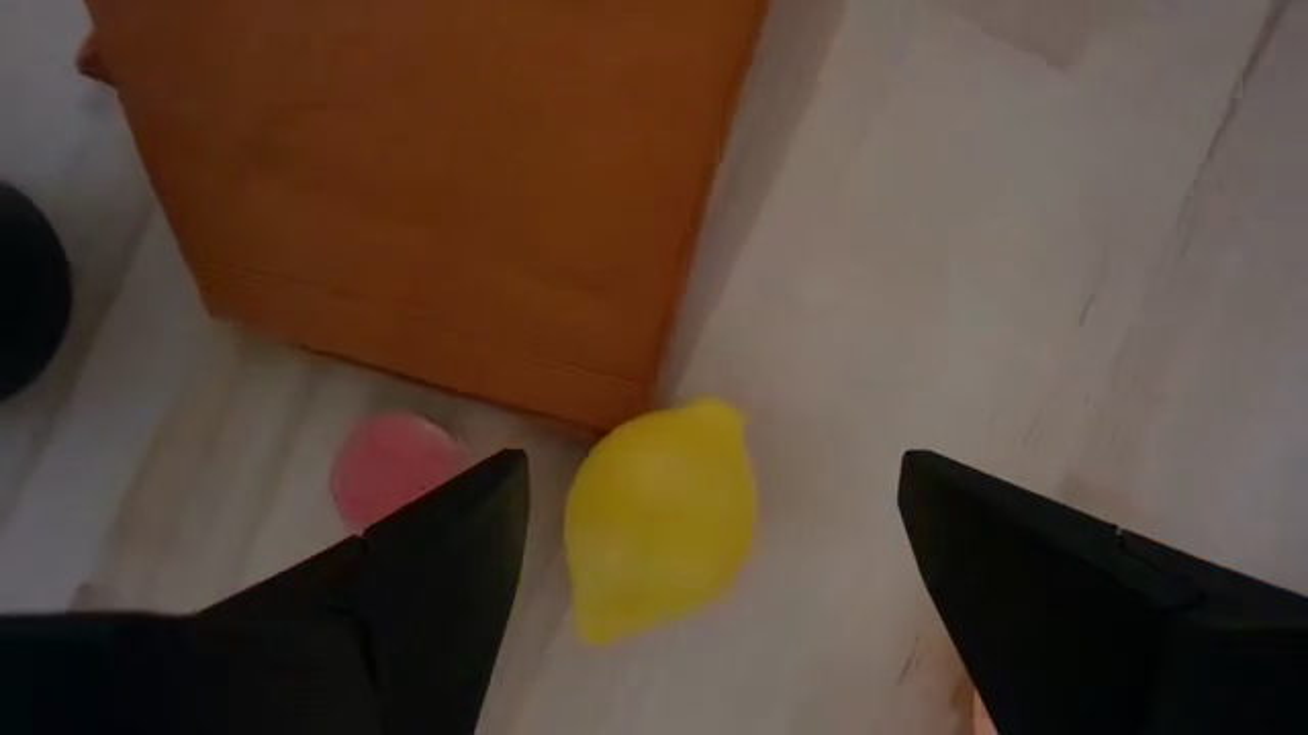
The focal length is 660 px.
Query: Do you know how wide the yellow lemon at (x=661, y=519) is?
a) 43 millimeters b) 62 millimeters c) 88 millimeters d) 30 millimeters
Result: a)
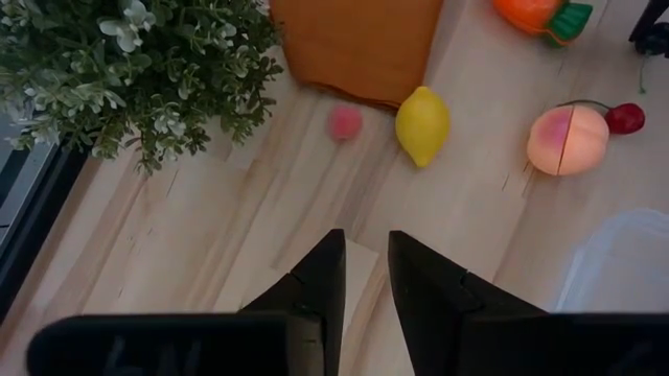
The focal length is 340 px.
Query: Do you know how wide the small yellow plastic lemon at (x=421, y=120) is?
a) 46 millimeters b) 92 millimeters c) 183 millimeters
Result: a)
